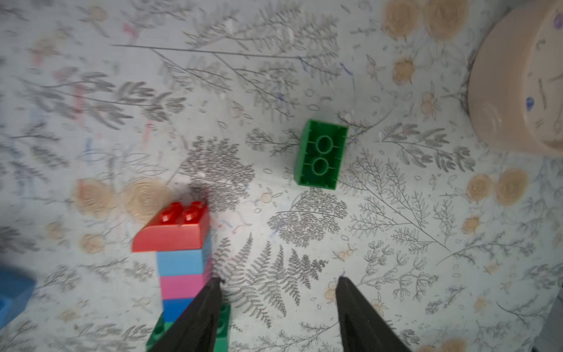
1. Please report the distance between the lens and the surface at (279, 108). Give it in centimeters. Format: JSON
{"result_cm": 16.2}
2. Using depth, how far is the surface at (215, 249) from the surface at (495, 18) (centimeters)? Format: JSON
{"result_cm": 31.2}
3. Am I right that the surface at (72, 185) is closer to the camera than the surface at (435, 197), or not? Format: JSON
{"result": true}
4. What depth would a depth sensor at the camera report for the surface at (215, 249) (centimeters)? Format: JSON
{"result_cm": 18.0}
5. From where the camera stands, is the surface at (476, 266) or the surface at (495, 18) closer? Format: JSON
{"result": "surface at (495, 18)"}
